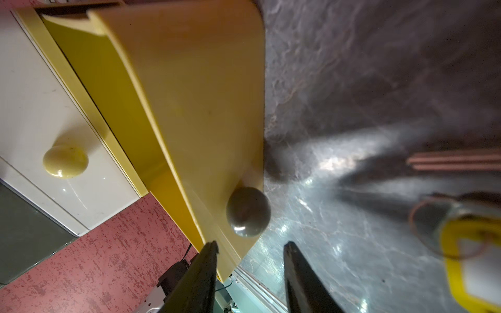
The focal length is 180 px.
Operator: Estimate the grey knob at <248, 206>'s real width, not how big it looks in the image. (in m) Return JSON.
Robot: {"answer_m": 0.027}
